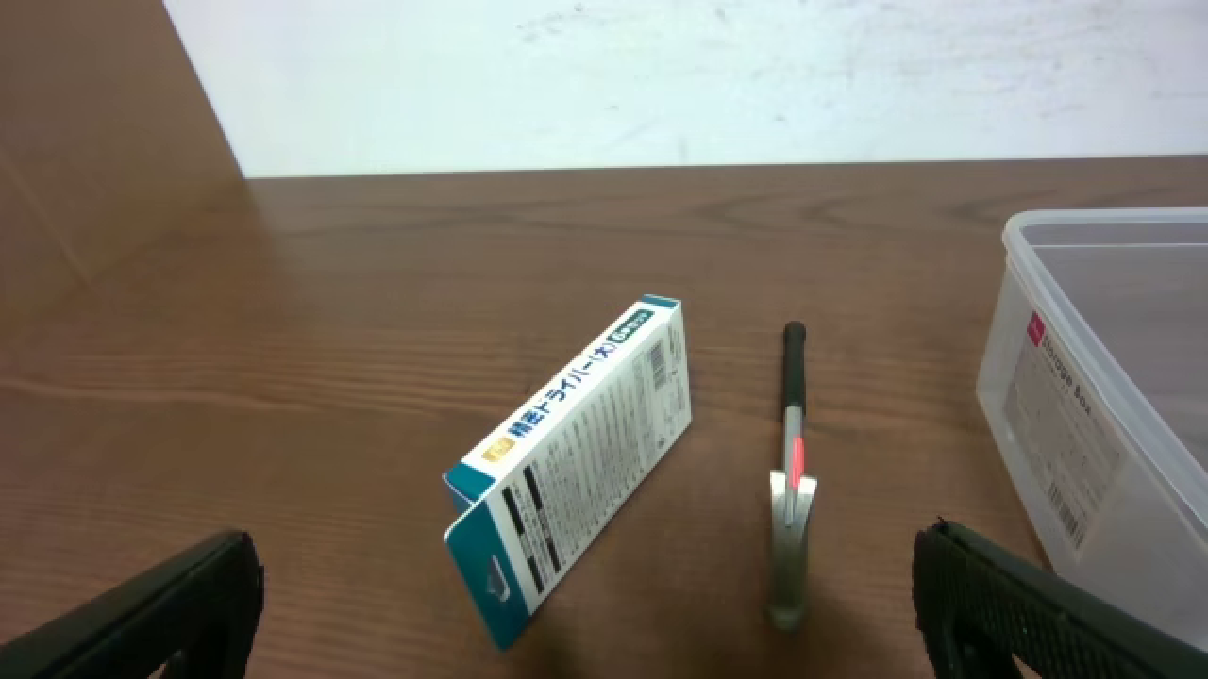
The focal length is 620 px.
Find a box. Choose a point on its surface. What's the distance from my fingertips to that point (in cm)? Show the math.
Where the fingertips would meet: at (602, 557), depth ≈ 9.5 cm
Box: at (542, 481), depth ≈ 23.0 cm
Forward = object depth - fingertip depth = 23.0 - 9.5 = 13.5 cm
Right of the fingertips ≈ -2.4 cm
Down from the fingertips ≈ 1.9 cm
Distance = √(forward² + right² + down²) = √(13.5² + (-2.4)² + 1.9²) = 13.8 cm
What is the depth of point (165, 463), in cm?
34.3
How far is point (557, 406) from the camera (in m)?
0.236
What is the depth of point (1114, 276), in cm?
27.4
